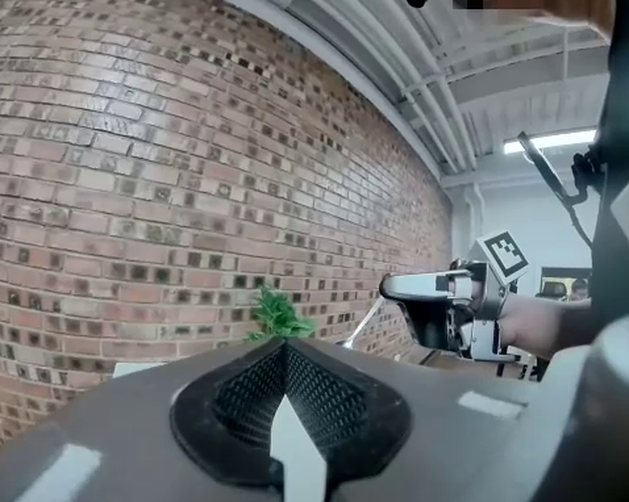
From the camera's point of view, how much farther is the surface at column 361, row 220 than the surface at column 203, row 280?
57.4 cm
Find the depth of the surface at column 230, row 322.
62.6 cm
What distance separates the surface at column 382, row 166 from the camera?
132.6 cm
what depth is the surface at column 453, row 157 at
210.8 cm
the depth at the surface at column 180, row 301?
51.1 cm
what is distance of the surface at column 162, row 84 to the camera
41.3 cm
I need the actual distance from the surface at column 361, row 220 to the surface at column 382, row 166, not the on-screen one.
50.7 cm
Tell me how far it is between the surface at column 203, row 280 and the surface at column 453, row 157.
286.8 cm
